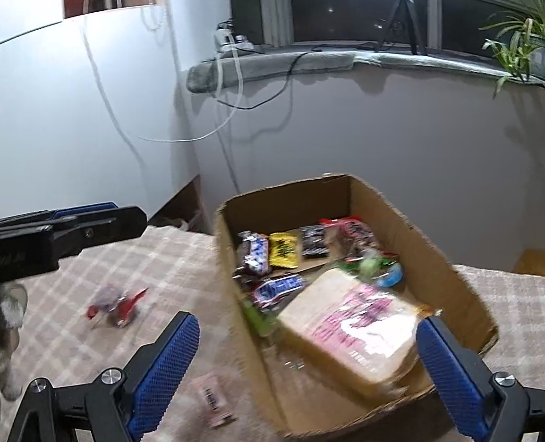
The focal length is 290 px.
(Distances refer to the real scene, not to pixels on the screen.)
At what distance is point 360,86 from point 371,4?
85.3cm

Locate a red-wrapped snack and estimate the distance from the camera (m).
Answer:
[117,307], 0.261 m

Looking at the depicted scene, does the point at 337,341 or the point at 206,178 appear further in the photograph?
the point at 206,178

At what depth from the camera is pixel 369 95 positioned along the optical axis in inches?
21.65

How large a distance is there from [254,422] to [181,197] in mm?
789

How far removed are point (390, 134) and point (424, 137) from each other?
0.075m

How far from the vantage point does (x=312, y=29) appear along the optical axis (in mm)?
1159

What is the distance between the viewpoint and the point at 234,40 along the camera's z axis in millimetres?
748

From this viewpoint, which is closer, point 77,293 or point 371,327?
point 371,327

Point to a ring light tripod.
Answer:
[405,15]

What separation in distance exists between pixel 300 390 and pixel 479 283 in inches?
8.48

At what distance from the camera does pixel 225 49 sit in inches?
26.51

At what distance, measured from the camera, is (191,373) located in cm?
22.3

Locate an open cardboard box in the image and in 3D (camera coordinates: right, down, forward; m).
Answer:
(460, 288), at (0.144, 0.052, 0.187)

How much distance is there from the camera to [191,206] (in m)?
0.913

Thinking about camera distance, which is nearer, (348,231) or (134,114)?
(348,231)

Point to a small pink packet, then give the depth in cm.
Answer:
(214,399), 19.7 cm

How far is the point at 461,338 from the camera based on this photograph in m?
0.183

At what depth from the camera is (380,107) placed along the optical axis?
0.554 metres

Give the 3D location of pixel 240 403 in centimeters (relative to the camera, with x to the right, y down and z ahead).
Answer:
(-2.9, 14.3, 19.6)

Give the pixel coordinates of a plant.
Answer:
(535, 43)

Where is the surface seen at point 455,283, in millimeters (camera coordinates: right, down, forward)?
(143, 48, 192)
